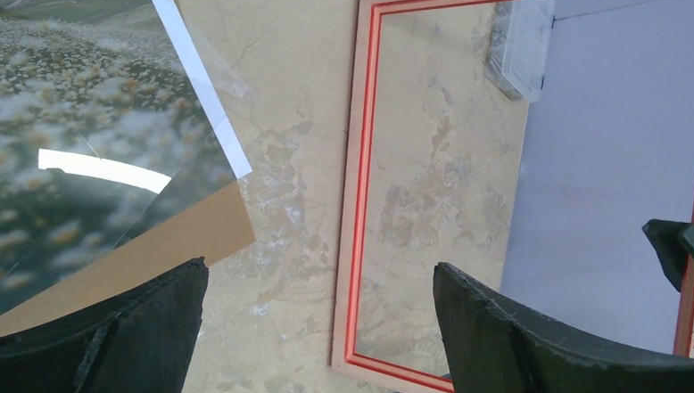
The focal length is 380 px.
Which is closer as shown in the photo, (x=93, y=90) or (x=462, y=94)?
(x=93, y=90)

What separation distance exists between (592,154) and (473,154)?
0.286 m

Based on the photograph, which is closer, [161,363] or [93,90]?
[161,363]

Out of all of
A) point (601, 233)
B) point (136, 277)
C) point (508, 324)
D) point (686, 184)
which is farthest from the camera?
point (601, 233)

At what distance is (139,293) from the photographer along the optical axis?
0.102 metres

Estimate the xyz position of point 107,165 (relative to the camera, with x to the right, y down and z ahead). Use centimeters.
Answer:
(-17.4, -2.3, 27.4)

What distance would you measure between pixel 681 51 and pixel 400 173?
57.8 cm

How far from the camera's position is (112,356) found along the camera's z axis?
8.2 cm

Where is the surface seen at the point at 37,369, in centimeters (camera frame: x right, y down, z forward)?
(-5.1, 2.9, 6.1)

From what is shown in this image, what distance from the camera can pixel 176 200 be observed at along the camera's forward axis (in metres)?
0.311

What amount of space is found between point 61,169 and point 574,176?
0.822m

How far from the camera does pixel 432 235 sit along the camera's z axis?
22.86 inches

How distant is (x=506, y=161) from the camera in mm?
731

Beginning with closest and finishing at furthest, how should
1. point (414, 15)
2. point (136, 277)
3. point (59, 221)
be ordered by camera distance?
point (59, 221) < point (136, 277) < point (414, 15)

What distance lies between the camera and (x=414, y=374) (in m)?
0.429

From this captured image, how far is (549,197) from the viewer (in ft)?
2.595

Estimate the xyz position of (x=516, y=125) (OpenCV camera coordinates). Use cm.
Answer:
(33.0, -13.8, 74.8)

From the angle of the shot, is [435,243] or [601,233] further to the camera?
[601,233]

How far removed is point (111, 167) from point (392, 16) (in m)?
0.364

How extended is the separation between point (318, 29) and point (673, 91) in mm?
657

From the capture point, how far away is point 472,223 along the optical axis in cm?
66.2

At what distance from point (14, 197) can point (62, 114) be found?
62 mm

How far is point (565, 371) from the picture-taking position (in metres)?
0.063
